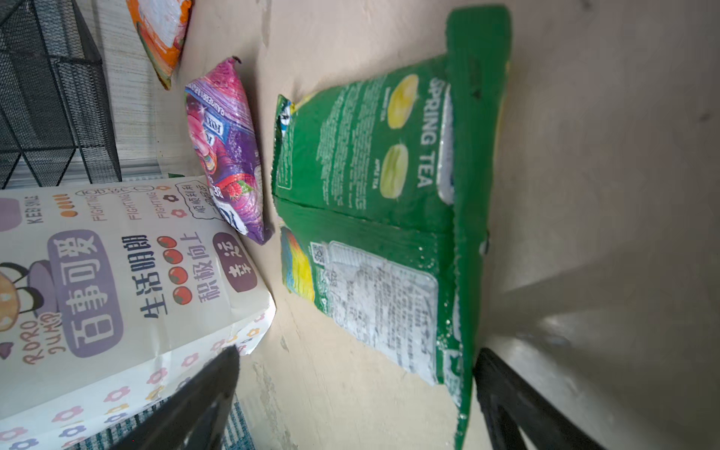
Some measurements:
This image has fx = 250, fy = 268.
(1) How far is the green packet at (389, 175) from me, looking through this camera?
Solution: around 9.3 cm
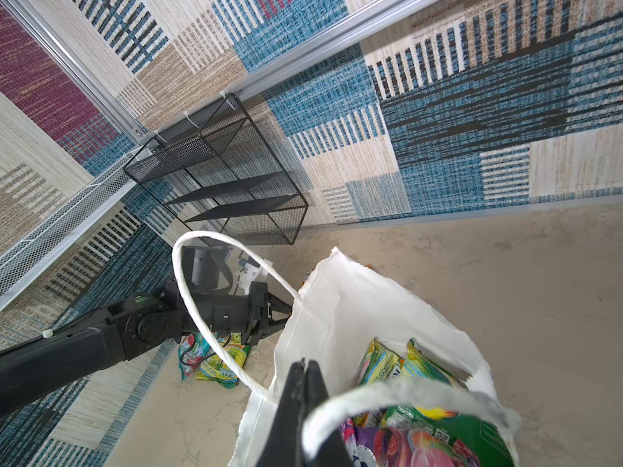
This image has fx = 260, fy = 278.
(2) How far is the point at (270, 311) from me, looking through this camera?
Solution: around 44.5 cm
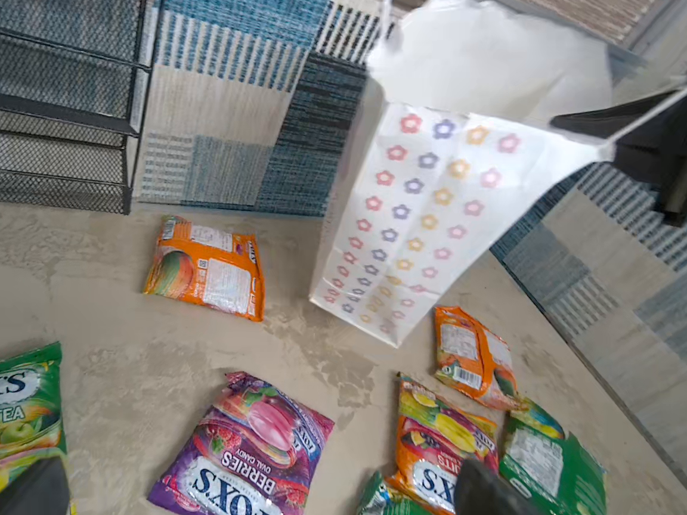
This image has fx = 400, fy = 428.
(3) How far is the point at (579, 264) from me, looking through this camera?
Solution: around 87.6 cm
